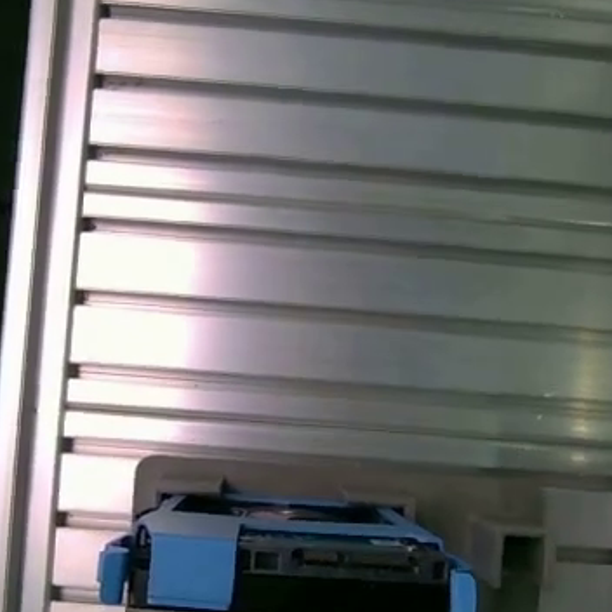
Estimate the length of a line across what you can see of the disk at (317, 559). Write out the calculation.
True span ≈ 11.3 cm
Edge pixels: (107, 543), (471, 572)
Span in pixels = √((471 − 107)² + (572 − 543)²) = 365 px
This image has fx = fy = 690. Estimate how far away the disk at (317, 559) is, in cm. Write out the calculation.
Depth = focal length × true span / span in pixels = 690 × 11.3 / 365 = 21.4 cm
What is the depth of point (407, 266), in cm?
36.9
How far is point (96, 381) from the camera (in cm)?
36.6
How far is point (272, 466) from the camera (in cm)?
35.9
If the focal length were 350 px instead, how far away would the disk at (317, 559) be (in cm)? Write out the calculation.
Depth = focal length × true span / span in pixels = 350 × 11.3 / 365 = 10.8 cm
